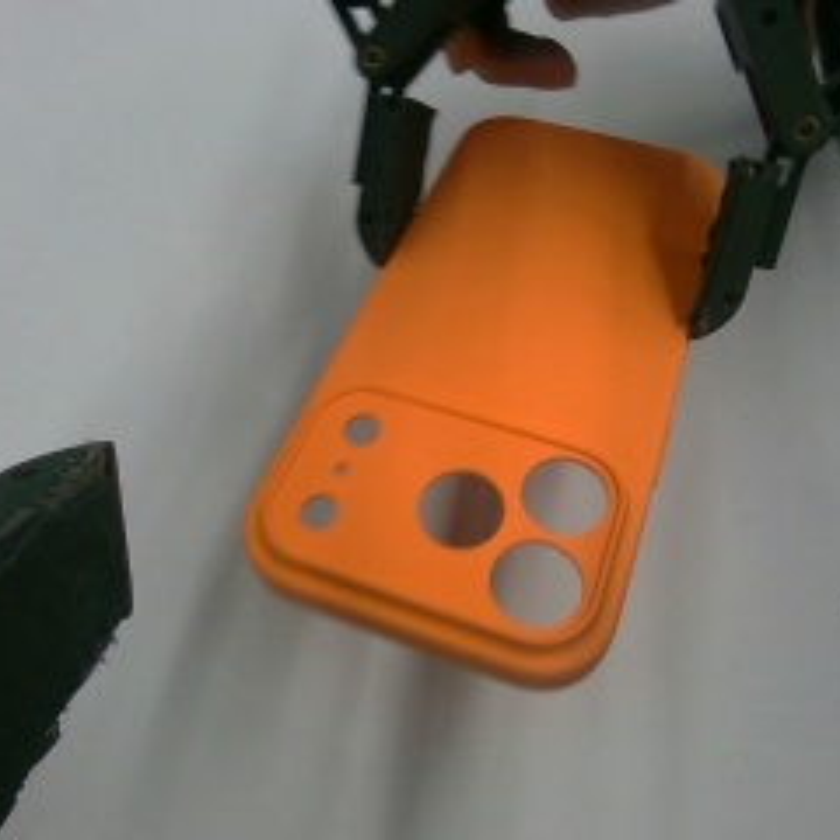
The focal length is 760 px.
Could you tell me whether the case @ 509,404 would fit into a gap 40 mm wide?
no
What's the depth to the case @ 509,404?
Estimated at 163 mm.
